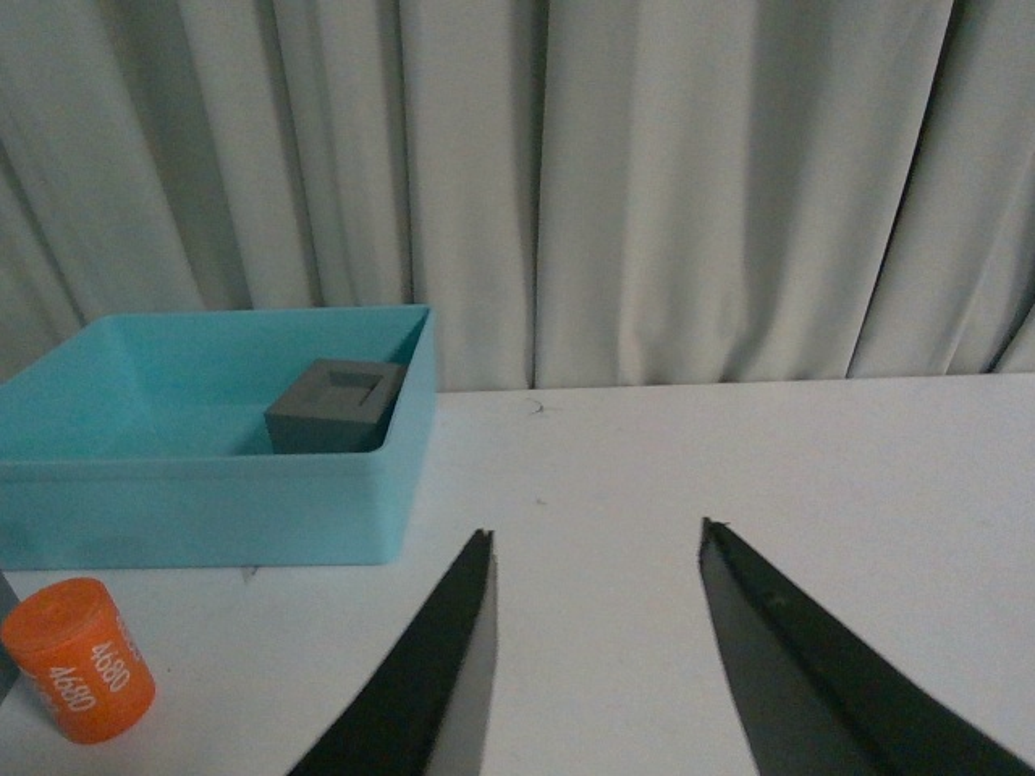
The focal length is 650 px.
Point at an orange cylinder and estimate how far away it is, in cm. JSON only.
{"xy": [76, 660], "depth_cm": 32.4}
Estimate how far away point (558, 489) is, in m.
0.530
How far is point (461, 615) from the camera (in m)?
0.078
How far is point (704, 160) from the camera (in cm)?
54.6
